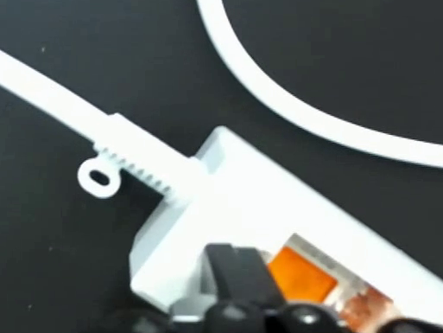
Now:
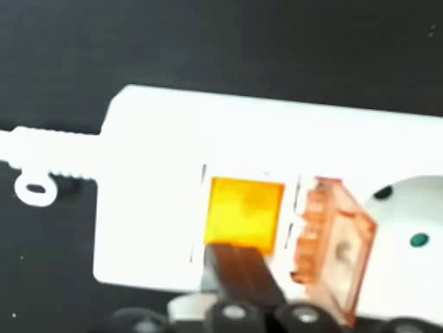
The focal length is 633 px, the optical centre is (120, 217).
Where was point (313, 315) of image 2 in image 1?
on the gripper
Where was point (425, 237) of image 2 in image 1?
out of view
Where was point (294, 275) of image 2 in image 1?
out of view
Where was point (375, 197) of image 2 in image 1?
out of view
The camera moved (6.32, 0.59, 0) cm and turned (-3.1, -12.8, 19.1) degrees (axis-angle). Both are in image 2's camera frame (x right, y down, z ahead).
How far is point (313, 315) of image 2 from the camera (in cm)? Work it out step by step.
Match in image 1: it moves with the camera, so can't triangulate
Estimated depth ≈ 12.8 cm
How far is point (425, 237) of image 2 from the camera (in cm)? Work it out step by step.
Match in image 1: out of view, so can't triangulate
Estimated depth ≈ 18.1 cm
